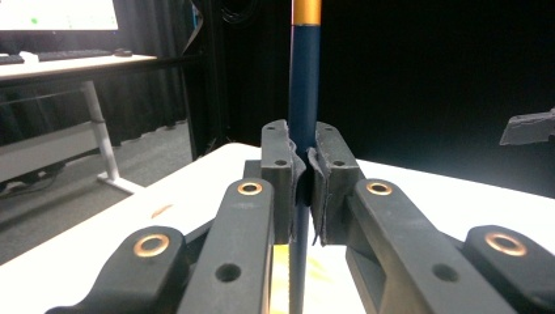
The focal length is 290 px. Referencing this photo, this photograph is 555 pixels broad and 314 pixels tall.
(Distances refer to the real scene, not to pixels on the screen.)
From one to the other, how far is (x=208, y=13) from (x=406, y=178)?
1000 millimetres

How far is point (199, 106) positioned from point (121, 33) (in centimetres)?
118.6

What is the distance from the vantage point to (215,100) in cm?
124.7

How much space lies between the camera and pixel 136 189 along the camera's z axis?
1.589 meters

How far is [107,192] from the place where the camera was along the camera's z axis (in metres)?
1.617

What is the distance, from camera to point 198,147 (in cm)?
147.4

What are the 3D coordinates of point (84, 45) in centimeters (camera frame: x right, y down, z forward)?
(-111.1, -64.6, 162.2)

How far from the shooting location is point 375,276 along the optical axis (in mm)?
73

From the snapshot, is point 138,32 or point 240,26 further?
point 138,32

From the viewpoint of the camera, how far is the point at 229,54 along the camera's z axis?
120.7 cm

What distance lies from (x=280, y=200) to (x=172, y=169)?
1916 millimetres

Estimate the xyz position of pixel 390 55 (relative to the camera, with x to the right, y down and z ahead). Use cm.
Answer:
(28.0, -25.2, 70.0)

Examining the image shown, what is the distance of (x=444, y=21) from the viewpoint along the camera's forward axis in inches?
24.18

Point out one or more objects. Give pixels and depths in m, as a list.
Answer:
- dark blue pencil [304, 98]: 0.096 m

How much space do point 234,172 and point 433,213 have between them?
0.951ft

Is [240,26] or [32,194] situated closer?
[240,26]

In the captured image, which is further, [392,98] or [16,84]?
[16,84]

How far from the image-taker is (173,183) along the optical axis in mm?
458
